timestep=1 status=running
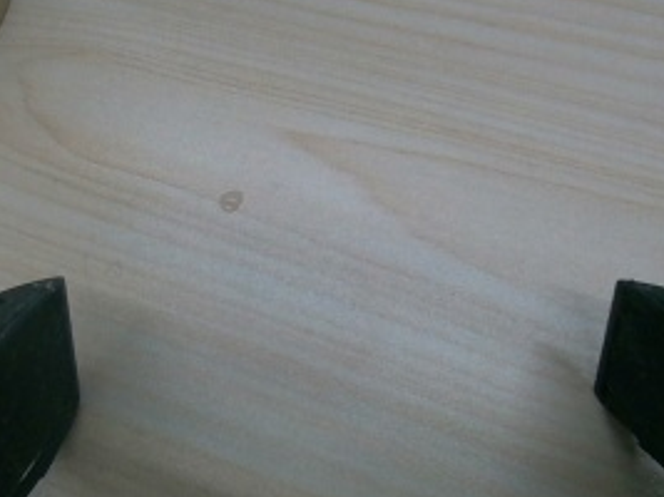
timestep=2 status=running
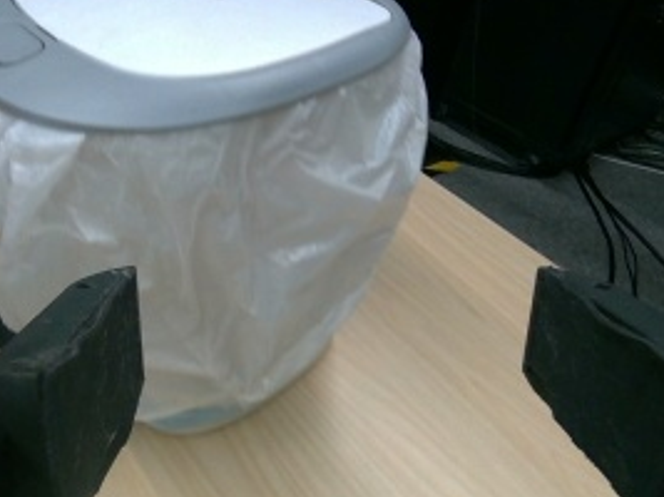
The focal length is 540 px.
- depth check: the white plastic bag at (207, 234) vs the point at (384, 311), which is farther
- The point at (384, 311).
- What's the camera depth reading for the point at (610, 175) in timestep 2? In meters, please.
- About 1.855 metres.
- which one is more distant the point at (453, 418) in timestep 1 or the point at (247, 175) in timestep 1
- The point at (247, 175) in timestep 1.
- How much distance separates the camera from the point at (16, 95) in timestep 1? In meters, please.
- About 0.124 metres.
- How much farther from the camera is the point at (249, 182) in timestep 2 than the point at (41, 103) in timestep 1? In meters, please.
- 0.095 metres.
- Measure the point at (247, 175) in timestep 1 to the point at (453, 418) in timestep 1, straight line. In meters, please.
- About 0.064 metres.
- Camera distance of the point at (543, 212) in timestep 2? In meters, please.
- About 1.667 metres.
